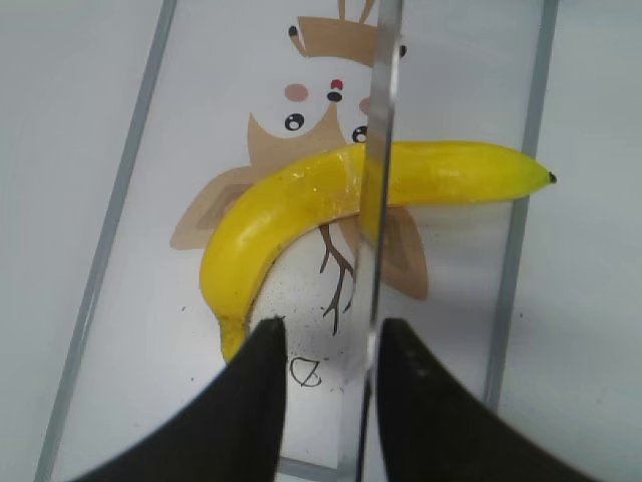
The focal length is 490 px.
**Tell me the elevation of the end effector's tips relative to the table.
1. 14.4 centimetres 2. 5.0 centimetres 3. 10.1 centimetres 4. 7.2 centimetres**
1

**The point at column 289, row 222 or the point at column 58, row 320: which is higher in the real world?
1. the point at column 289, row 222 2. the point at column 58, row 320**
1

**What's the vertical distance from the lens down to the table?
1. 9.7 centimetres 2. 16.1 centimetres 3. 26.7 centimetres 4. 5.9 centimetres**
3

